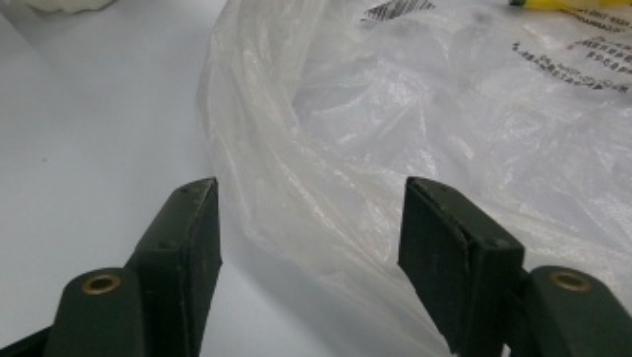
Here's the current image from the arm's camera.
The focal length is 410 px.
Query: Report the depth value at pixel (291, 264). Round it.
Result: 17 centimeters.
Query: What's the camera depth reading for pixel (439, 261)? Round it.
Result: Roughly 9 centimeters.
Query: Estimate the distance from the camera to pixel (384, 344). Round it.
Result: Somewhere near 15 centimeters.
Query: Can you tell how far pixel (355, 88) is from the camera? Round it.
Result: Close to 22 centimeters.
Query: Give an estimate of the distance between pixel (118, 92) and pixel (355, 88). Round it.
Result: Roughly 14 centimeters in a straight line.
Query: Kindly provide the distance between pixel (321, 99) and pixel (384, 344). Round it.
Result: My estimate is 13 centimeters.
